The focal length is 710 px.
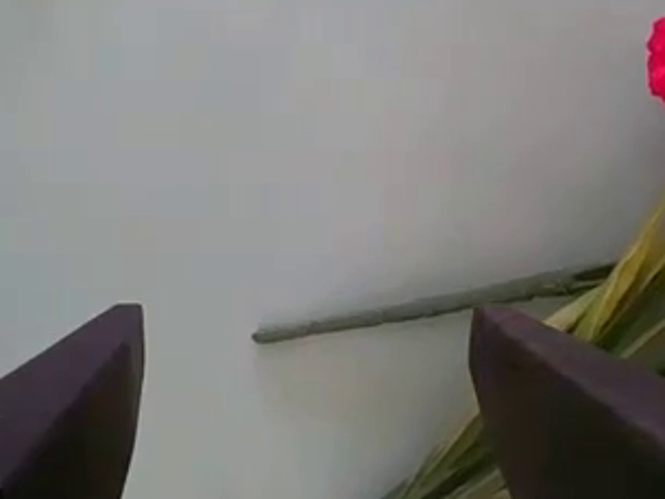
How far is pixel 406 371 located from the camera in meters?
0.19

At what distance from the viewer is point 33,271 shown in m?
0.23

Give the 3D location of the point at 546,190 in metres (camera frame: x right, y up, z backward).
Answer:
(0.051, 0.014, -0.176)

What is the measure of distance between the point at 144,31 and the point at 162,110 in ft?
0.09

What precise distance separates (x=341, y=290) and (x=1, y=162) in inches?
5.09

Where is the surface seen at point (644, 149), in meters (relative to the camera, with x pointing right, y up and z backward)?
(0.071, 0.023, -0.169)

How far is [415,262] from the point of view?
187mm

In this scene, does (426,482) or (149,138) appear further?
(149,138)

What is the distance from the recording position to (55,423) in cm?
6.7

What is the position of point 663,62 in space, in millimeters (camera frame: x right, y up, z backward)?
(65, 37, -145)

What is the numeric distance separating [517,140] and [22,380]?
136 millimetres

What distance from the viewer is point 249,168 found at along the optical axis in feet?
0.66

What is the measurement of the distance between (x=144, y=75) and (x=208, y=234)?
0.06 m

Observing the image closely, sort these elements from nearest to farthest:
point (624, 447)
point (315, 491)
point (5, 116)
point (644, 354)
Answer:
1. point (624, 447)
2. point (644, 354)
3. point (315, 491)
4. point (5, 116)

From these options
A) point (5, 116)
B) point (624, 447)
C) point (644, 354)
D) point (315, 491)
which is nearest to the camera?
point (624, 447)

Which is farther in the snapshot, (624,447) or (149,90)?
(149,90)

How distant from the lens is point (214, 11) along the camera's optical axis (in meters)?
0.20

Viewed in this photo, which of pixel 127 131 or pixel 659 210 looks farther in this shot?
pixel 127 131

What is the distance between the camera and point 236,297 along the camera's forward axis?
203mm

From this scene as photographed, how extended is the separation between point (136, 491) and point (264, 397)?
0.05 m

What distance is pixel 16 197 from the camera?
23.0 cm

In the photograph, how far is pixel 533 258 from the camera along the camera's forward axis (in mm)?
177

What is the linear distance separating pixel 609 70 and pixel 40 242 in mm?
176
